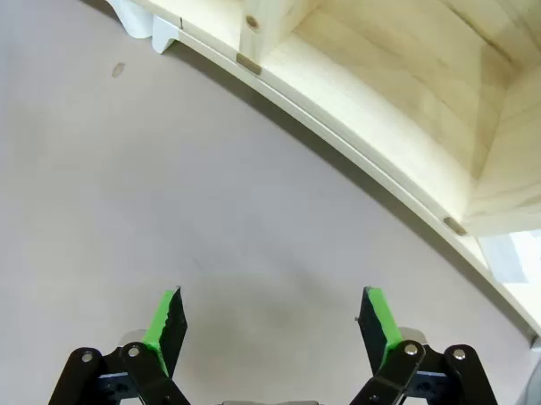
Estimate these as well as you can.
- the spot at pixel (x=103, y=130) camera range (cm): 24.9
- the spot at pixel (x=475, y=141) camera range (cm): 21.9
- the spot at pixel (x=426, y=384) camera range (cm): 8.6
- the spot at pixel (x=432, y=28) camera range (cm): 23.2
- the spot at pixel (x=494, y=251) camera range (cm): 21.0
- the spot at pixel (x=368, y=210) camera range (cm): 27.0
